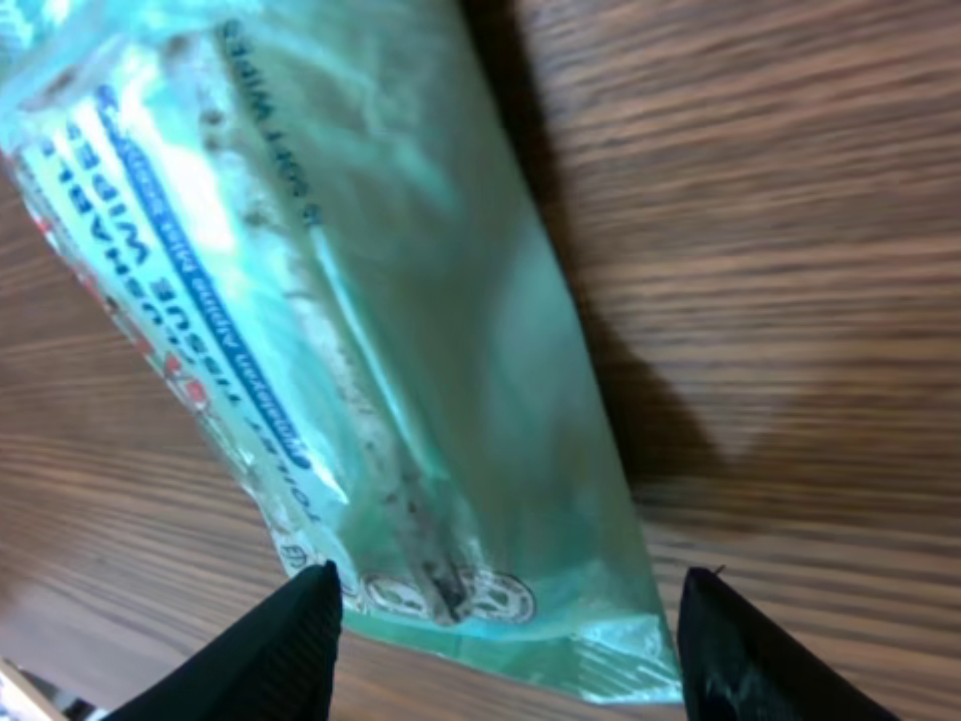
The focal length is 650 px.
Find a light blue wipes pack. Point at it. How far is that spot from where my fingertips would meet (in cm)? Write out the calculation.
Where the fingertips would meet: pixel (507, 597), depth ≈ 9.5 cm
Light blue wipes pack: pixel (255, 147), depth ≈ 6.7 cm
Forward = object depth - fingertip depth = 6.7 - 9.5 = -2.8 cm
Right of the fingertips ≈ -2.6 cm
Down from the fingertips ≈ -5.7 cm
Total distance = √(forward² + right² + down²) = √((-2.8)² + (-2.6)² + (-5.7)²) = 6.9 cm
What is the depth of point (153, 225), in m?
0.075
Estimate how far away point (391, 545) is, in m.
0.091
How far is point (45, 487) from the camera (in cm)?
25.2
